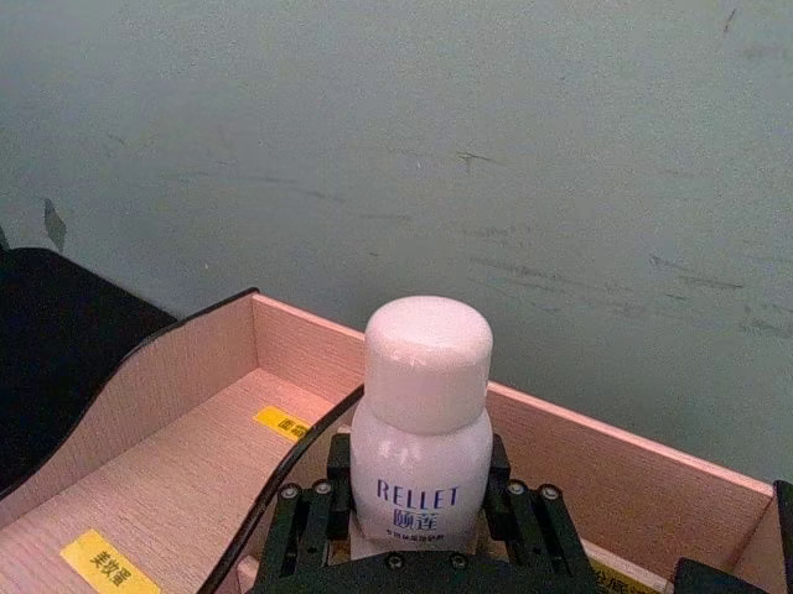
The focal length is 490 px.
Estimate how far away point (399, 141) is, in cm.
29.8
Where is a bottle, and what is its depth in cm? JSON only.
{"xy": [419, 432], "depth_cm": 12.1}
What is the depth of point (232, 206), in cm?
41.8
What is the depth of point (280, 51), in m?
0.326
